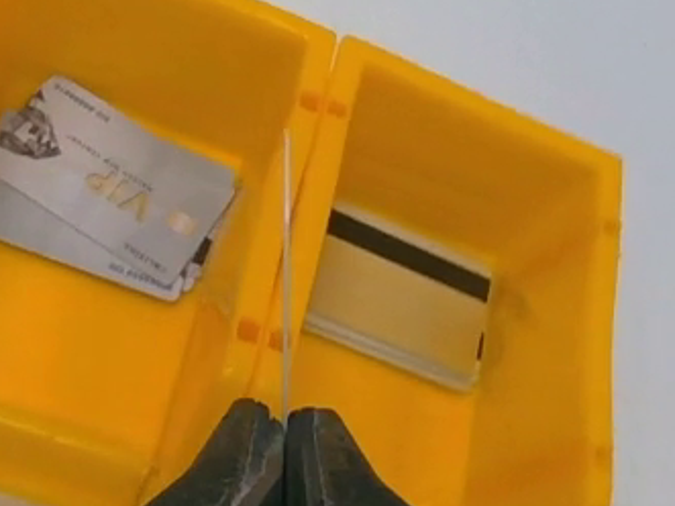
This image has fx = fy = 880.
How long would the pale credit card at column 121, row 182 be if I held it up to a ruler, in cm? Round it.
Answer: I'd say 9 centimetres.
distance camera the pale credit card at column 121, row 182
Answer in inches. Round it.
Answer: 13 inches or so.
